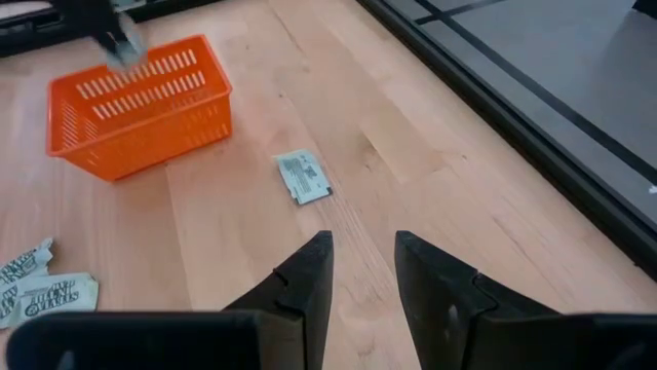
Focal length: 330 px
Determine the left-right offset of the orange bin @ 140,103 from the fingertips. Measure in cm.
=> To be in line with the orange bin @ 140,103, the fingertips should slide 21.7 cm left.
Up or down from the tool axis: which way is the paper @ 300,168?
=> In the gripper's own frame, pointing straight at the paper @ 300,168 requires the gripper to move down.
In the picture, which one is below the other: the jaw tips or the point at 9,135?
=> In the picture, the jaw tips are below the point at 9,135.
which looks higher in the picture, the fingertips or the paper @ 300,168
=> The paper @ 300,168 is higher in the picture.
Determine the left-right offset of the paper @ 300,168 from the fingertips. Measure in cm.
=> To be in line with the paper @ 300,168, the fingertips should slide 3.9 cm left.
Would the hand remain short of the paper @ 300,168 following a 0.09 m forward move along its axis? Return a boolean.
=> True
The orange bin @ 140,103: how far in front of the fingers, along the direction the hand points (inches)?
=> Along the gripper's pointing direction, the orange bin @ 140,103 lies ahead of the fingertips by 10.6 in.
